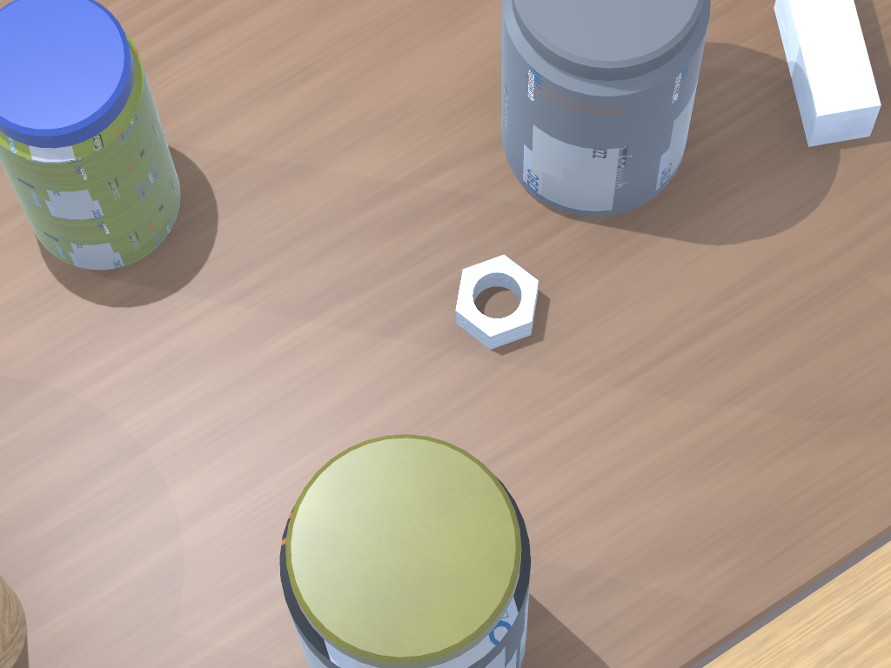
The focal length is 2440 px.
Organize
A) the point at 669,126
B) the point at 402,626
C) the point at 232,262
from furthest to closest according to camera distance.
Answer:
the point at 232,262, the point at 669,126, the point at 402,626

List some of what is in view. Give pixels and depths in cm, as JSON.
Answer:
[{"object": "nut", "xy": [493, 277], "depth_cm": 102.7}]

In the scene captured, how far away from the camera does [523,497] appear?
1.007m

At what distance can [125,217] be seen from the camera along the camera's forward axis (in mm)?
992

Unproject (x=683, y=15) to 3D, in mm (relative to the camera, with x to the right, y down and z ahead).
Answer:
(89, -119, 913)

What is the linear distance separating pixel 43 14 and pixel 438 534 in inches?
10.03

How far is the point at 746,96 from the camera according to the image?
1064 millimetres

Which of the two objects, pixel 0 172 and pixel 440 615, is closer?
pixel 440 615

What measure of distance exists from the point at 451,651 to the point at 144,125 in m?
0.252

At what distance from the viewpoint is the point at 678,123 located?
0.985 meters

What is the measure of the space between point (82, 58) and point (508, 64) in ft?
0.547

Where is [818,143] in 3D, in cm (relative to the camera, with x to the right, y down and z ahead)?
(16.1, -8.2, 105.4)

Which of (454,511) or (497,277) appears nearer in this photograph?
(454,511)

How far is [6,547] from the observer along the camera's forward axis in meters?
1.004

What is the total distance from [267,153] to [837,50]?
0.248 m

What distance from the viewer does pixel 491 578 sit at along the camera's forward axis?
84.2 centimetres

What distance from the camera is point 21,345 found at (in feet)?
3.388

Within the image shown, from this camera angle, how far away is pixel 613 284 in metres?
1.037
